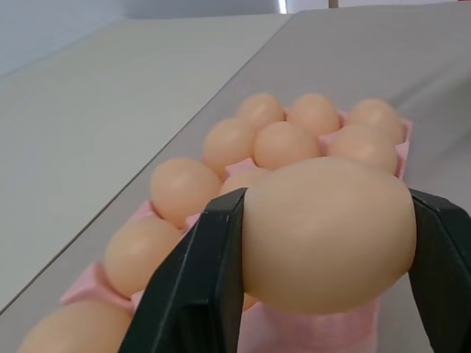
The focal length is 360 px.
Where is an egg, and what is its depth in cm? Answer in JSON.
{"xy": [330, 231], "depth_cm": 8.0}
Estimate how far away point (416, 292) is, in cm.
8.6
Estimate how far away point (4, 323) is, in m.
0.188
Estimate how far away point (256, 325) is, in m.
0.136
